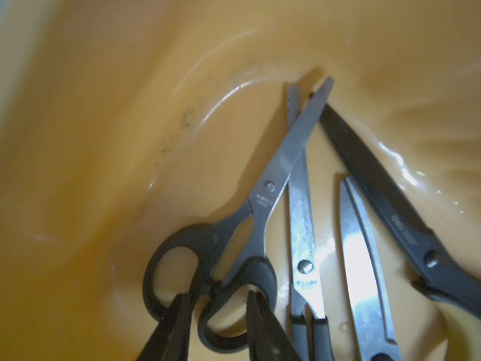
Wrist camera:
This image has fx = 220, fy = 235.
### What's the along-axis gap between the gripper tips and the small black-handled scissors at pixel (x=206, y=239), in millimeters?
16

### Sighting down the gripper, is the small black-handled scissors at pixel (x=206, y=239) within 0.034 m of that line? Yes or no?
Yes

